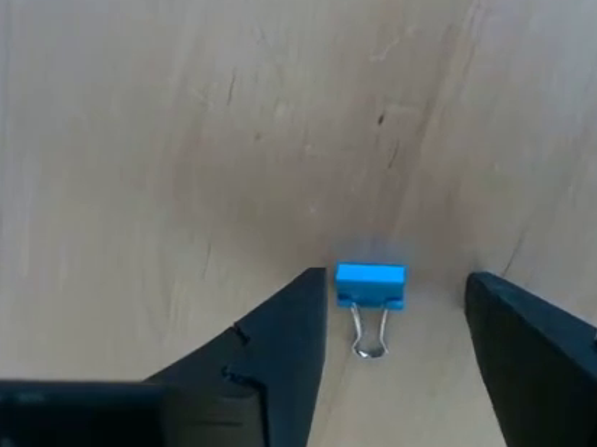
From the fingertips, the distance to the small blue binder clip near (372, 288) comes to 1.0 cm.
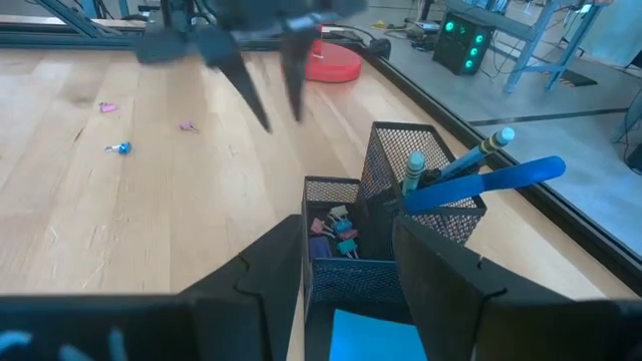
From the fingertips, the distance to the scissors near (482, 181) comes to 10.2 cm.
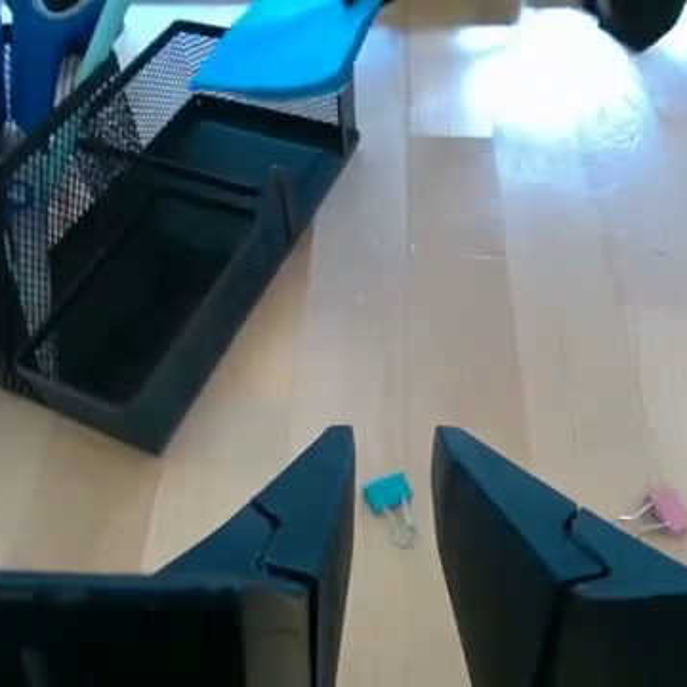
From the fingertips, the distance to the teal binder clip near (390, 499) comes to 11.8 cm.
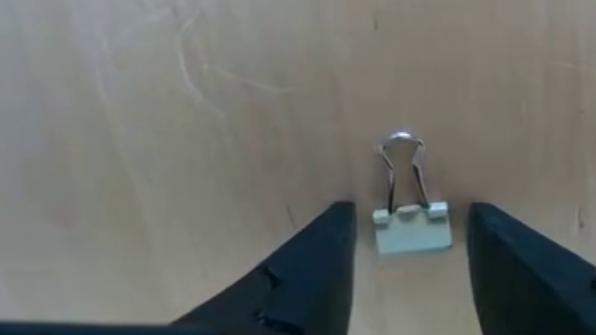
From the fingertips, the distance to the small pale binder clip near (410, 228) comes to 1.4 cm.
